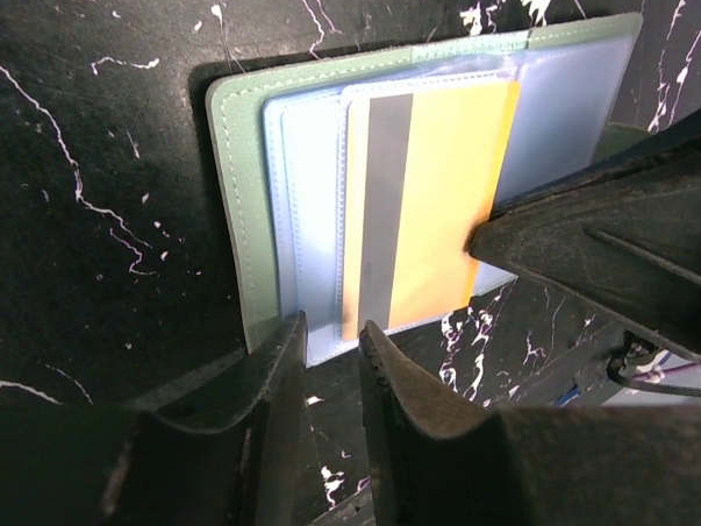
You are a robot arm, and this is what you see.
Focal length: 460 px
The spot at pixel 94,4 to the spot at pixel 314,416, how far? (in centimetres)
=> ~16 centimetres
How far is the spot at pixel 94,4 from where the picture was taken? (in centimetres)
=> ~8 centimetres
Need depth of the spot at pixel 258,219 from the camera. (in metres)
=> ~0.12 metres
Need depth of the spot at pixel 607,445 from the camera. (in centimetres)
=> ~3 centimetres
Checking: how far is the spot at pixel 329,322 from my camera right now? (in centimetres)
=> ~15 centimetres
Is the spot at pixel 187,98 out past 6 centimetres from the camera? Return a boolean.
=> true
